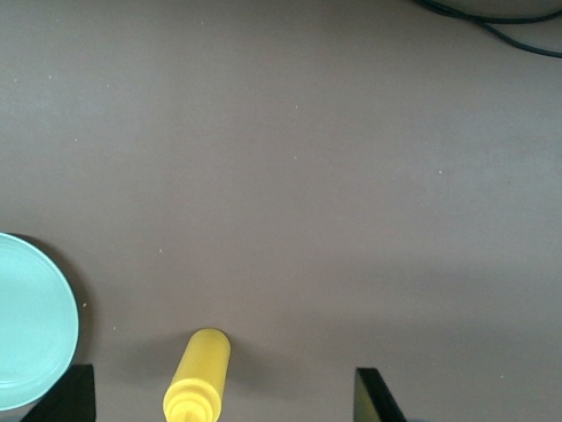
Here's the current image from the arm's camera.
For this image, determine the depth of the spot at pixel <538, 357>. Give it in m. Approximately 0.515 metres
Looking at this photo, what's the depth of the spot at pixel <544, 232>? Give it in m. Approximately 0.504 metres
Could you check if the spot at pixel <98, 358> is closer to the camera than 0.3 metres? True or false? False
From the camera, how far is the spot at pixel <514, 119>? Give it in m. Approximately 0.493 metres
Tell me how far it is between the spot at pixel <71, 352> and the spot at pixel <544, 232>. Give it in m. Approximately 0.534 metres
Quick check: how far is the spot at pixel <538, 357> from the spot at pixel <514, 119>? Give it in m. Approximately 0.269 metres
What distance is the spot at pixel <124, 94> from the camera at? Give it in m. Approximately 0.468 metres
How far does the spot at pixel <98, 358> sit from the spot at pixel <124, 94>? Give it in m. Approximately 0.295 metres
